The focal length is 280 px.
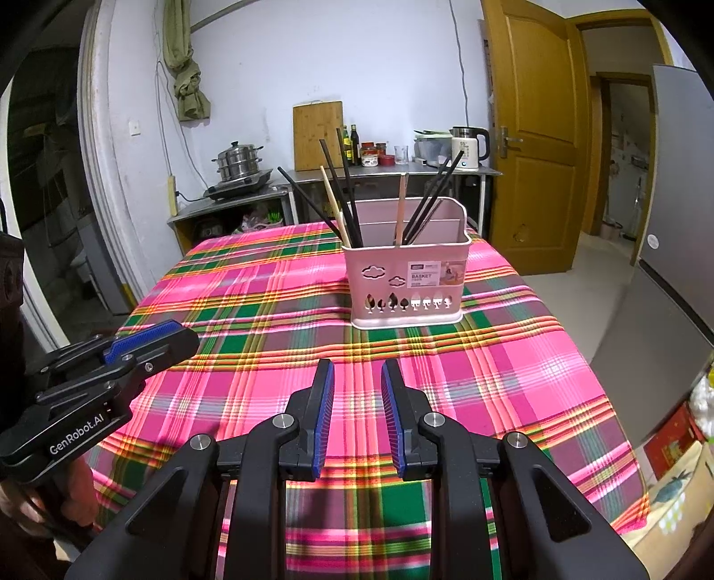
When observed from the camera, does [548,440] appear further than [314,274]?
No

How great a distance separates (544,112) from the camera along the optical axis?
1.043 meters

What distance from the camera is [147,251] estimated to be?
1140 mm

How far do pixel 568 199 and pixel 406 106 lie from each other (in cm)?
125.0

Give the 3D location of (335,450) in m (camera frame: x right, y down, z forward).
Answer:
(-0.018, 0.134, 0.218)

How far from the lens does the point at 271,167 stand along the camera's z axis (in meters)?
1.610

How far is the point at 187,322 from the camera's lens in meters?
0.398

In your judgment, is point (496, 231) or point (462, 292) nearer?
point (462, 292)

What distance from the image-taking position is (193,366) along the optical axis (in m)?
0.317

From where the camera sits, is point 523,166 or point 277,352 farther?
point 523,166

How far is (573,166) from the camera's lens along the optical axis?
4.013 ft

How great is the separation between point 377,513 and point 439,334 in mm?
221

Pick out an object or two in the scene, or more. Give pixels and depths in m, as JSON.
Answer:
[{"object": "pink utensil basket", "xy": [408, 272], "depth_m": 0.308}]

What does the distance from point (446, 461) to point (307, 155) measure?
5.838 ft

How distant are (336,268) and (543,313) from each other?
349mm

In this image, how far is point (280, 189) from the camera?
127.0 centimetres

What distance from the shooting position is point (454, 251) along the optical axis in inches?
11.40

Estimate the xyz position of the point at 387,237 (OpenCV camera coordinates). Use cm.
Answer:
(3.9, -7.7, 33.2)
